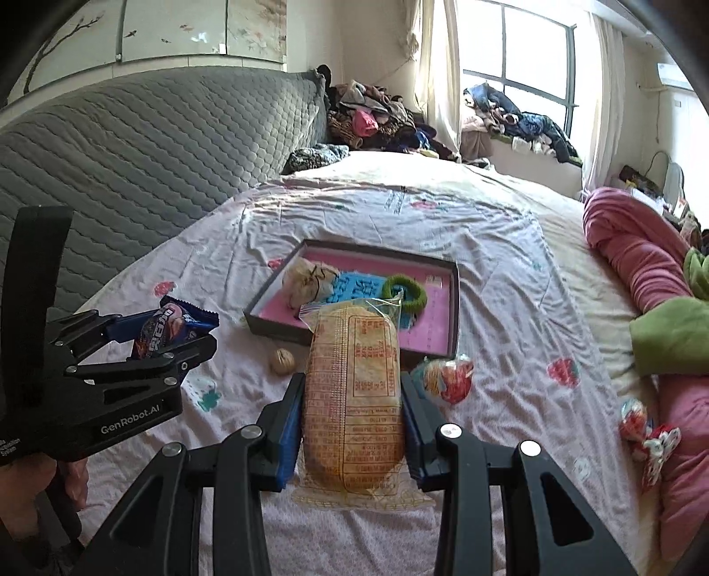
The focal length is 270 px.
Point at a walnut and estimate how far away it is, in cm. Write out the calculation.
Position in the image: (282, 361)
Edge pixels: (279, 349), (285, 375)
Span in pixels = sqrt((285 - 279)^2 + (375 - 349)^2) = 27 px
Physical span: about 3.5 cm
Distance from the camera = focal length * physical span / span in pixels = 270 * 3.5 / 27 = 35.0 cm
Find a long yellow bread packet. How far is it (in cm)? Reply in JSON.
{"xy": [355, 399], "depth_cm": 9.6}
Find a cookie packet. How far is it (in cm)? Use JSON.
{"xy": [166, 330], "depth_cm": 15.5}
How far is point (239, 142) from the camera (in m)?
0.869
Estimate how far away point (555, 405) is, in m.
0.272
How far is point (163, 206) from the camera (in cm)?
63.4
